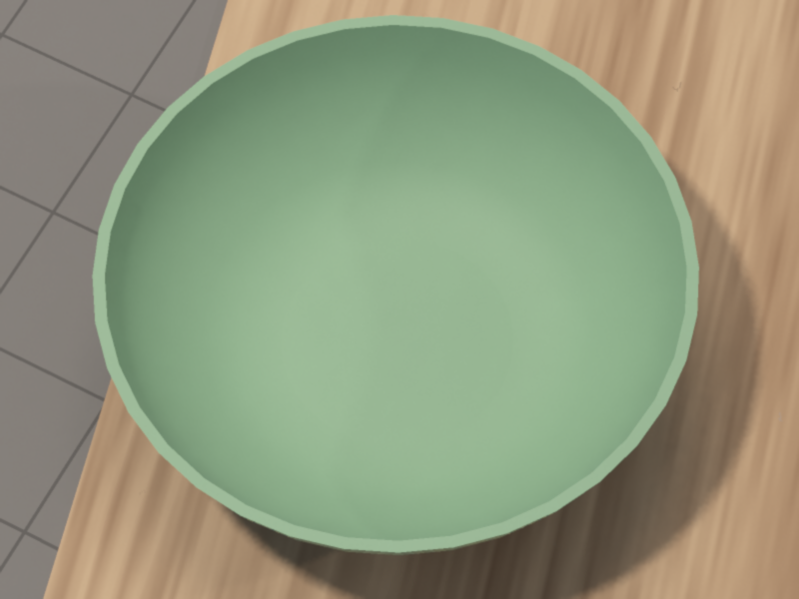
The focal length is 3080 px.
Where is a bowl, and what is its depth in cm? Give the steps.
Location: (396, 284)
Edge pixels: (94, 267), (697, 302)
Apparent size = √((697 − 94)² + (302 − 267)²) = 604 px
Real size ≈ 14.9 cm
Distance = focal length × real size ÷ apparent size = 3080 × 14.9 ÷ 604 = 76.0 cm
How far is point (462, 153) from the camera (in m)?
0.807
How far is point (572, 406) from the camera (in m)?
0.777
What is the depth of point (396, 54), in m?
0.799
